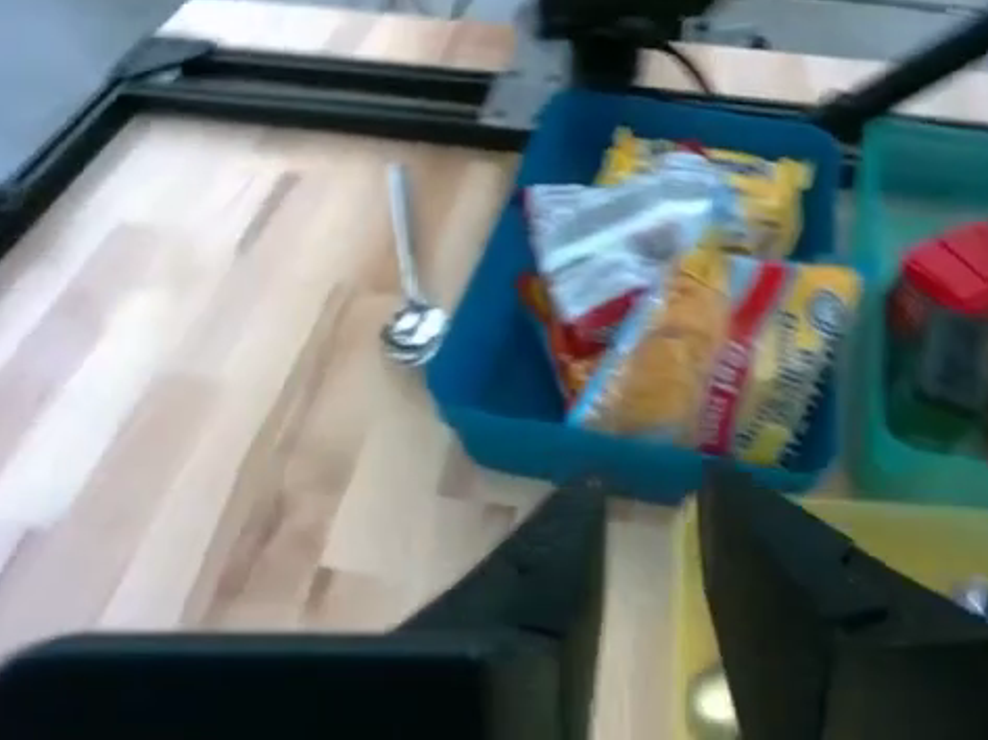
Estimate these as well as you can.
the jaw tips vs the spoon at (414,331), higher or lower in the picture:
Lower.
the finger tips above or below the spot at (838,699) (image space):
Above.
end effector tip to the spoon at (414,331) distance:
0.310 meters.
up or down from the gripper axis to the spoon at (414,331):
Down.
